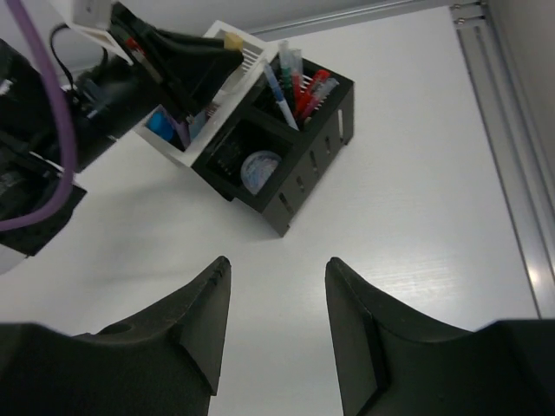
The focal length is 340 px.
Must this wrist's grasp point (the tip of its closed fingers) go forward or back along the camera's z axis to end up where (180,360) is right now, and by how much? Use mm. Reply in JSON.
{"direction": "back", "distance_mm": 76}

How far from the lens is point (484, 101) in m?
0.493

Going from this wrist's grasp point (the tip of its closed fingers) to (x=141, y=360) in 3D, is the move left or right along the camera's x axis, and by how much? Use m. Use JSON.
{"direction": "left", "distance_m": 0.020}

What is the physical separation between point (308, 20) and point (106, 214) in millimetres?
487

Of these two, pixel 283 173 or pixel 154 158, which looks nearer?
pixel 283 173

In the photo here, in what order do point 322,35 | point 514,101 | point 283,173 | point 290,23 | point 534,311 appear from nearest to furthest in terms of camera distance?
point 283,173, point 534,311, point 514,101, point 322,35, point 290,23

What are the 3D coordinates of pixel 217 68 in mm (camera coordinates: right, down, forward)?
(-67, -147, 351)

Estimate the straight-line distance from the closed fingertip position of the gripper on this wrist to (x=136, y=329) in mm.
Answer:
82

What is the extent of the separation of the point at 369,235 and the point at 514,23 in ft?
1.354

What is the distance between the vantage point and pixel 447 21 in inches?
21.08

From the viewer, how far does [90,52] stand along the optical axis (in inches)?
26.31

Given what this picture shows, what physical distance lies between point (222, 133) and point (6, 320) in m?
0.469

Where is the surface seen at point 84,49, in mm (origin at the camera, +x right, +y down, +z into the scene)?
(-388, -316, 663)

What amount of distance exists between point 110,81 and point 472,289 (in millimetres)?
462

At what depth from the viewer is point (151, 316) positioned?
0.082 metres

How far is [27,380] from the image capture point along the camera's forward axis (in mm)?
35

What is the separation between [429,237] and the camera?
0.451m

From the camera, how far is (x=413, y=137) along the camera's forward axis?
0.494 m

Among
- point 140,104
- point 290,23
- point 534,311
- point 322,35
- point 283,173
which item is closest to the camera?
point 140,104

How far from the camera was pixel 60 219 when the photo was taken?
310mm

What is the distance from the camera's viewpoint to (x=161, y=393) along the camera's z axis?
63 millimetres

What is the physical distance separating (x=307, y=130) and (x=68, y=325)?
46.0 cm

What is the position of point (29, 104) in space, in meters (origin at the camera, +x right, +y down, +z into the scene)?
(-0.193, -0.081, 0.257)

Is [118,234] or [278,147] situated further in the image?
[118,234]

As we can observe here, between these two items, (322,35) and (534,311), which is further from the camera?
(322,35)

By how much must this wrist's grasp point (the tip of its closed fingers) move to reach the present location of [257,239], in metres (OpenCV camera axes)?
(-0.032, 0.019, 0.346)

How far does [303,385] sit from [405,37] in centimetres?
54.0
